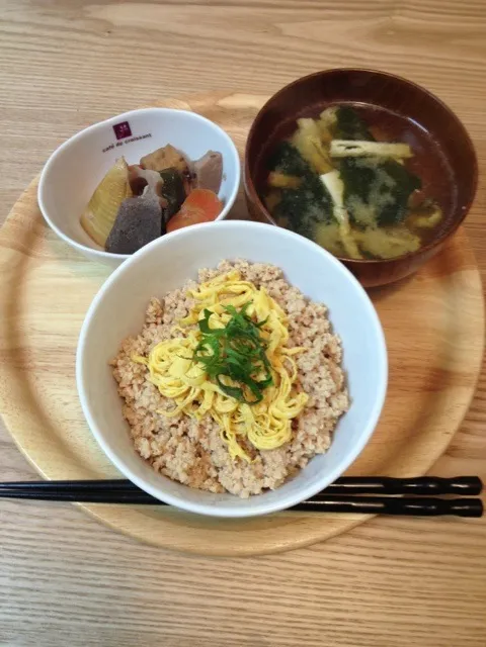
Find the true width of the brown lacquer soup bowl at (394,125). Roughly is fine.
I'd estimate 12 centimeters.

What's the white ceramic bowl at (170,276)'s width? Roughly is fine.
Around 14 centimeters across.

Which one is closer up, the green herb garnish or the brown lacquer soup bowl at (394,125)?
The green herb garnish, it seems.

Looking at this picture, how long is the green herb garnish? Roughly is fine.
5 centimeters end to end.

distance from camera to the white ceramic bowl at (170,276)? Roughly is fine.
It's about 38 centimeters away.

